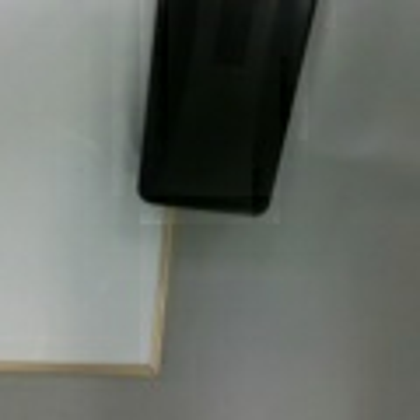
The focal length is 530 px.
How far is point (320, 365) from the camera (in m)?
0.278
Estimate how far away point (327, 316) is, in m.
0.268
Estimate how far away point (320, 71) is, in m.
0.222
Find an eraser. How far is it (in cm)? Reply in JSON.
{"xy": [222, 106], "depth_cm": 17.7}
